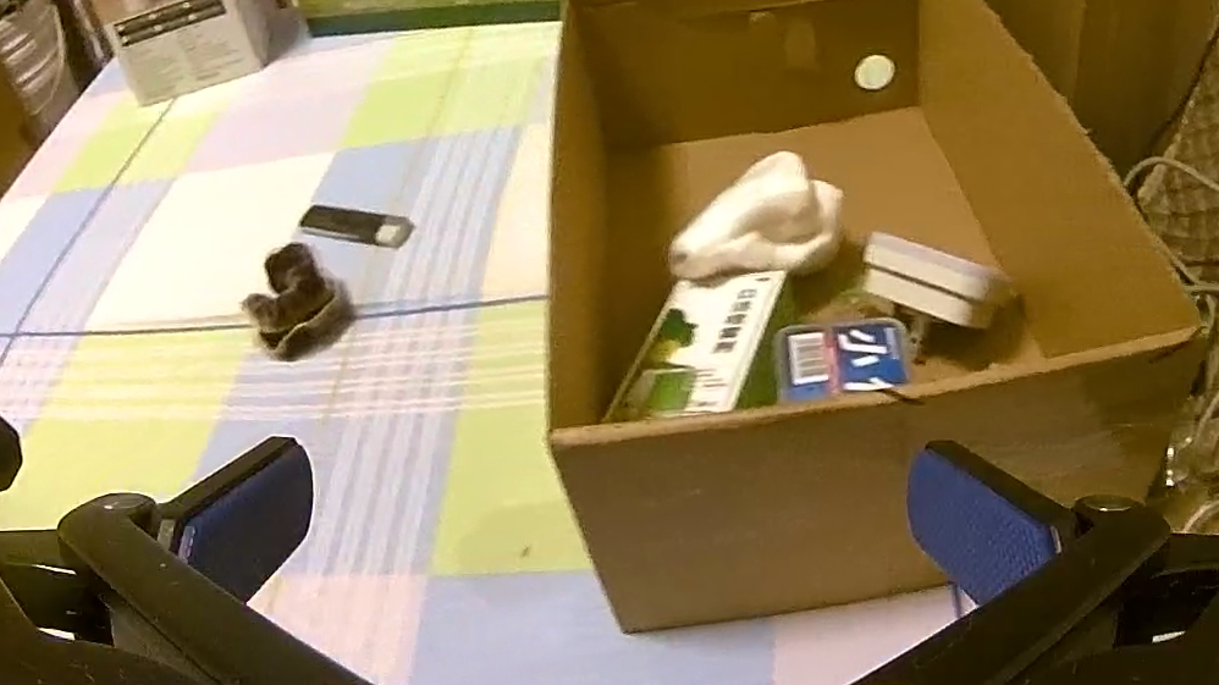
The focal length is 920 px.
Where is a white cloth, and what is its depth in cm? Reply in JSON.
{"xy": [761, 217], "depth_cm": 42.9}
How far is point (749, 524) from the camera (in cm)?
28.7
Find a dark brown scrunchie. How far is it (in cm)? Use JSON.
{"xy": [293, 303], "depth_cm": 49.6}
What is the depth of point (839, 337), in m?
0.365
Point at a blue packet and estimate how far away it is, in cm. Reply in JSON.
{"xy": [847, 358], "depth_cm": 35.7}
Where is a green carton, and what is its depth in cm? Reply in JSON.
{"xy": [706, 349], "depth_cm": 38.7}
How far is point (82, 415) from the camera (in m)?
0.487
